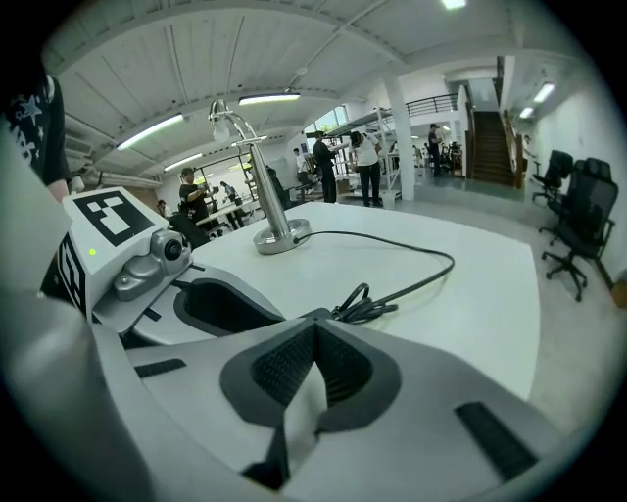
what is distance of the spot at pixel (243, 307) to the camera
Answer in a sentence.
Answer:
The spot at pixel (243, 307) appears at a camera distance of 126 millimetres.
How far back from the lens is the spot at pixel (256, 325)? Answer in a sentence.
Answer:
The picture puts the spot at pixel (256, 325) at a depth of 125 millimetres.
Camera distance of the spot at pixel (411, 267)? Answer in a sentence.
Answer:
Measured from the camera, the spot at pixel (411, 267) is 184 millimetres away.
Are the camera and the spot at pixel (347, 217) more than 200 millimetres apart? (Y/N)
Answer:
Y.
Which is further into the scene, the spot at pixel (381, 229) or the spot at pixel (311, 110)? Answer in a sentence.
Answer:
Depth comparison of the spot at pixel (381, 229) and the spot at pixel (311, 110): the farther is the spot at pixel (311, 110).
